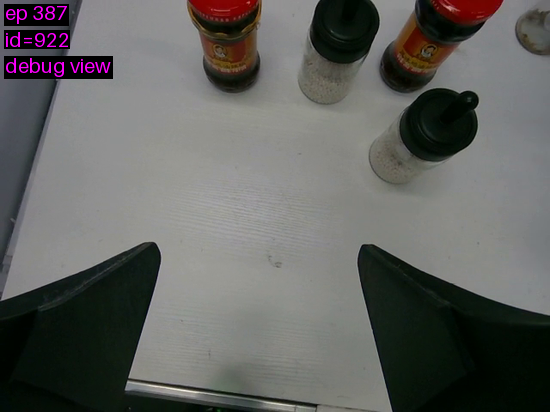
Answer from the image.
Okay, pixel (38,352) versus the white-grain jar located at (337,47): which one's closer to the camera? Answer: Pixel (38,352).
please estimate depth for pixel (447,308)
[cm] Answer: 7.7 cm.
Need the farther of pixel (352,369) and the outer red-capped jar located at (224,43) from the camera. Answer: Pixel (352,369).
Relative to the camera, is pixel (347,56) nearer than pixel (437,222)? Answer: Yes.
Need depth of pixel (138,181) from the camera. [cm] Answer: 37.5 cm.
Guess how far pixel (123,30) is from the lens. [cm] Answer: 40.5 cm.
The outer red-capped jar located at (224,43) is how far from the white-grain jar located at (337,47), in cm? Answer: 10.2 cm.
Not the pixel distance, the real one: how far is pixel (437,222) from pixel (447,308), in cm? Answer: 34.0 cm.
